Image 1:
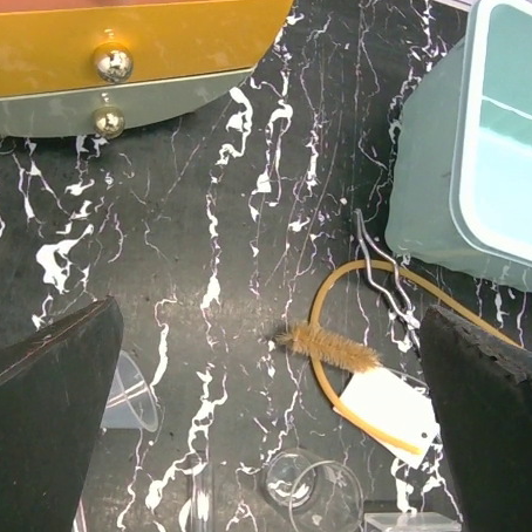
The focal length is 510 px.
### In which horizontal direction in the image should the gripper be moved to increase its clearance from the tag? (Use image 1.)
left

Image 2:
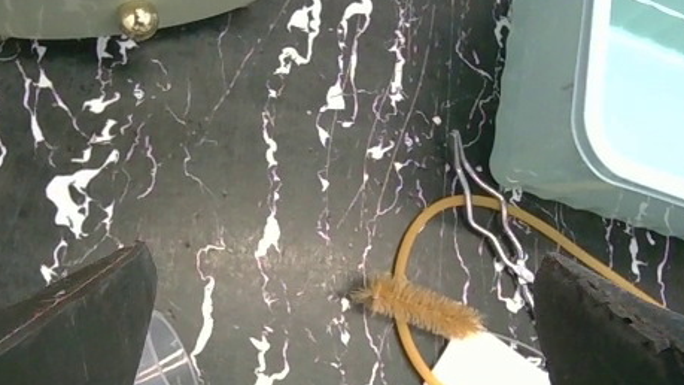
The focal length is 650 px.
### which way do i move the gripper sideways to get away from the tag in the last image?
left

